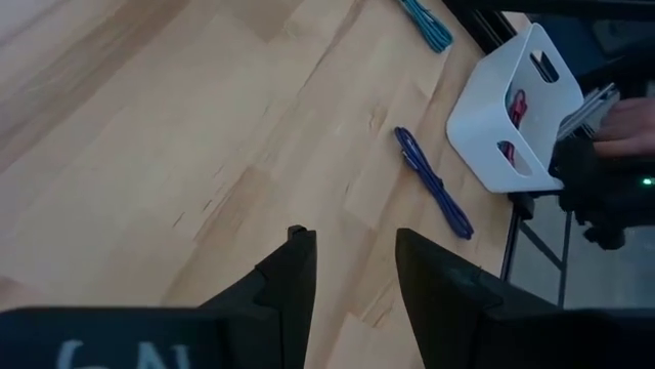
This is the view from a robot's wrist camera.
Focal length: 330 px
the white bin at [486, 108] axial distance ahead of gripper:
288 mm
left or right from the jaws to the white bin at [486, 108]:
Right
